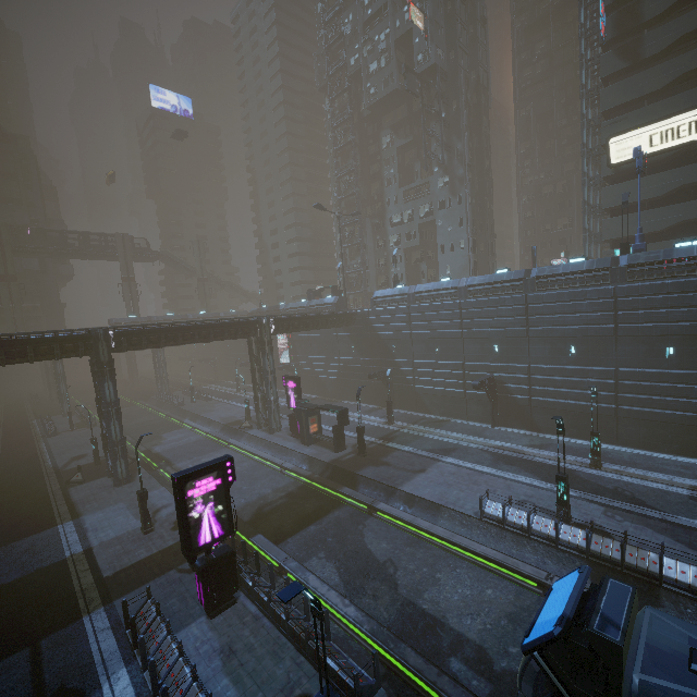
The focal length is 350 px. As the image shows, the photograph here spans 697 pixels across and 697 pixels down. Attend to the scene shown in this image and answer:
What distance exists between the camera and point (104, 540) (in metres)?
19.7

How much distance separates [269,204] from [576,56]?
199 feet

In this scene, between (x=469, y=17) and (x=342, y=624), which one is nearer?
(x=342, y=624)

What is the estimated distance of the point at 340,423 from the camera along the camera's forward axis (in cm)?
2861

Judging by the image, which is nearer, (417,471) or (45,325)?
(417,471)

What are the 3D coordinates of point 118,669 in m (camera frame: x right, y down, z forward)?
(-7.97, 11.10, 12.06)

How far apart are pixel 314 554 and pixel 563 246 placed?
205ft

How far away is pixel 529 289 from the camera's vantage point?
2941 cm

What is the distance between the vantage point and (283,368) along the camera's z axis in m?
51.3

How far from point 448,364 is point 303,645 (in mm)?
27505

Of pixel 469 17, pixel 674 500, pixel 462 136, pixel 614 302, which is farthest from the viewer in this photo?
pixel 469 17

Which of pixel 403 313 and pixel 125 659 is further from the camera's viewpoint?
pixel 403 313

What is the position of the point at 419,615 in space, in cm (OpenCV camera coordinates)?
(295, 1105, 1440)

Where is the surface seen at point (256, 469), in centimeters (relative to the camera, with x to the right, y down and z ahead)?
(-793, 1047, 3005)

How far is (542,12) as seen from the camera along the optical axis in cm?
5841

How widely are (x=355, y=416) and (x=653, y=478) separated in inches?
1002

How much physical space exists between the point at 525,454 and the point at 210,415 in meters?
36.8

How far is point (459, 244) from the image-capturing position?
47.8m

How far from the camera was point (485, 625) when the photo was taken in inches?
540

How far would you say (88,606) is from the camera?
1501 cm

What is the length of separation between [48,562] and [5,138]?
8551 cm

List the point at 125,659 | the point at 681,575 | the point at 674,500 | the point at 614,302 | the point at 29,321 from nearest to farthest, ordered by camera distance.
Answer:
1. the point at 125,659
2. the point at 681,575
3. the point at 674,500
4. the point at 614,302
5. the point at 29,321

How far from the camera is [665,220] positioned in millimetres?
31062
